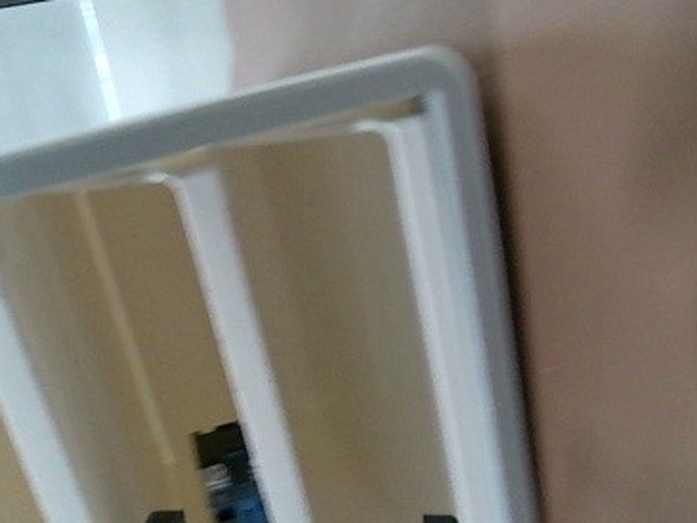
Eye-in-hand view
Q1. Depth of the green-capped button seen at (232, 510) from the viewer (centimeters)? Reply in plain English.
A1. Relative to the camera, the green-capped button seen at (232, 510) sits at a depth of 27.2 cm.

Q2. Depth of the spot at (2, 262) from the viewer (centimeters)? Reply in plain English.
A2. Relative to the camera, the spot at (2, 262) sits at a depth of 21.6 cm.

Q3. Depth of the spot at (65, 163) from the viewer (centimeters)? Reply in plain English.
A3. Relative to the camera, the spot at (65, 163) sits at a depth of 20.1 cm.

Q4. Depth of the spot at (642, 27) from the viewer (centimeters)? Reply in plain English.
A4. Relative to the camera, the spot at (642, 27) sits at a depth of 16.4 cm.

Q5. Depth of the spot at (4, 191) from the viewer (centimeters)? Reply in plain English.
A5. Relative to the camera, the spot at (4, 191) sits at a depth of 19.8 cm.

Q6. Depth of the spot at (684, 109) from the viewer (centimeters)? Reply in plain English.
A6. Relative to the camera, the spot at (684, 109) sits at a depth of 15.7 cm.

